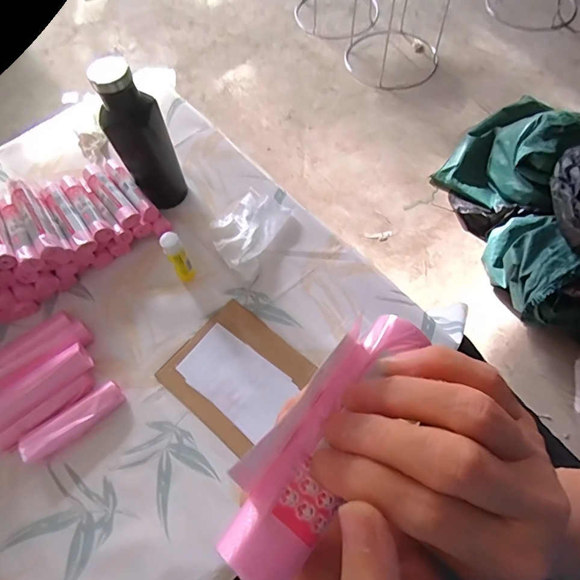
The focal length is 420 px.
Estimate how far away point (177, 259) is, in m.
0.55
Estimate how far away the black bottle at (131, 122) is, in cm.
57.5
